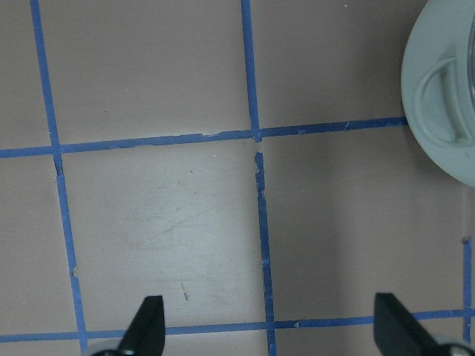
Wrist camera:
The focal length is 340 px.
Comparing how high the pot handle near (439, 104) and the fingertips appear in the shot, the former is higher.
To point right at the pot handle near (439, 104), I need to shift 15.1 centimeters right and 10.5 centimeters up.
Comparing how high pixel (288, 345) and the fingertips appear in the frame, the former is lower.
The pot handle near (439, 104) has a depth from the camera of 28.2 centimeters.
